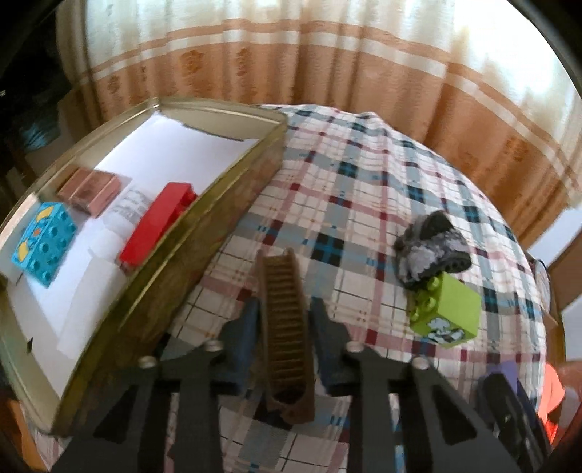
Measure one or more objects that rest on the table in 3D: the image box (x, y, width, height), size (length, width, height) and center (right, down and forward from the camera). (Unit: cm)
green toy block: [409, 273, 72, 74]; [4.7, 3.3, 3.1]; [9.9, 4.8, 11.2] cm

